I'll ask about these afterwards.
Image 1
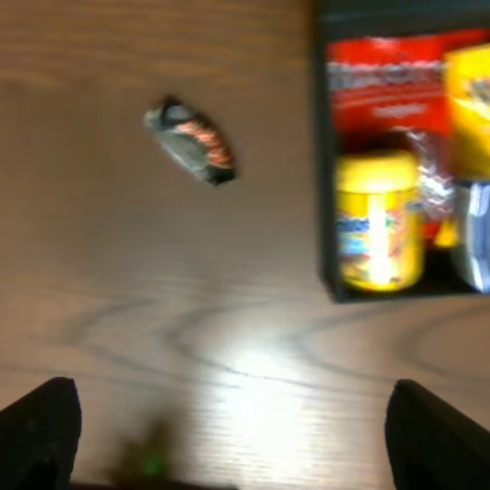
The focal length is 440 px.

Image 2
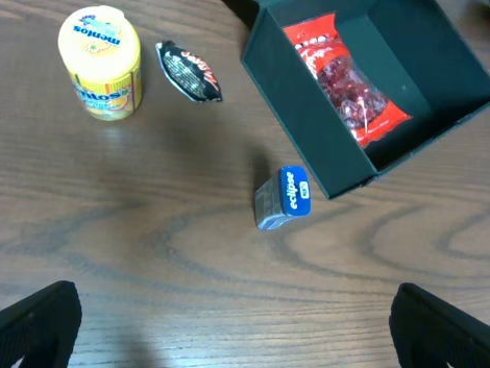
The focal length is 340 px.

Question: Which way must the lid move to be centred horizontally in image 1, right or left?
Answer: left

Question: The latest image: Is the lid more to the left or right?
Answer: left

